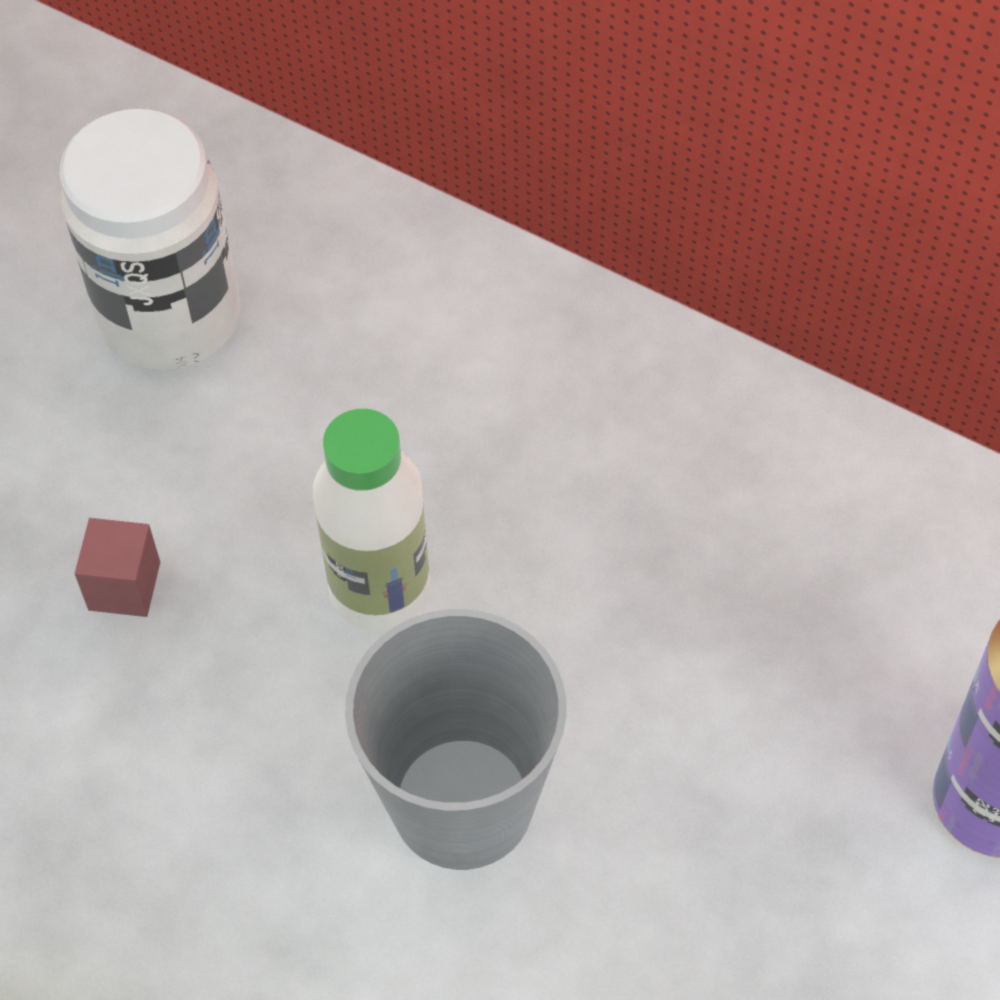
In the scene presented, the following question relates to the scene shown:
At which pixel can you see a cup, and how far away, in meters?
[457, 732], 0.903 meters

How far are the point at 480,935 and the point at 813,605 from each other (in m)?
0.21

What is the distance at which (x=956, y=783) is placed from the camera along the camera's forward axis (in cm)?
85.4

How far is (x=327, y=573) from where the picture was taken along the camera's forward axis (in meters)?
0.92

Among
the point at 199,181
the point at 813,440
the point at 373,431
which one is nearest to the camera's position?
the point at 373,431

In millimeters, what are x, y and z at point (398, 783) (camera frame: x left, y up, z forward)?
(42, -116, 894)

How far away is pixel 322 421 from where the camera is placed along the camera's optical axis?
0.99 m

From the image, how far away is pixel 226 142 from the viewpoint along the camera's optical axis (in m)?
1.08

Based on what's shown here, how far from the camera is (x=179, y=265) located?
37.11 inches

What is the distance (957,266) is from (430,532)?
1.557 ft

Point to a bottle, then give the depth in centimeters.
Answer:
(371, 522), 86.4 centimeters

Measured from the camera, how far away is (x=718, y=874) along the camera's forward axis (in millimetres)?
881

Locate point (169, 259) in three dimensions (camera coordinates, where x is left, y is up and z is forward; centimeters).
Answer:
(14.2, 10.3, 93.6)

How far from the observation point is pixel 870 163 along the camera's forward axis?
1.27 m

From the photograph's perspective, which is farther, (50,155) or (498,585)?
(50,155)

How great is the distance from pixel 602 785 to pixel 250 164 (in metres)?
0.37

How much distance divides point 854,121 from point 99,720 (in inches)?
22.97

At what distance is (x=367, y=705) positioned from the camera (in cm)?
84.0

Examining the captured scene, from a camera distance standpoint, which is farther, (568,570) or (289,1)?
(289,1)
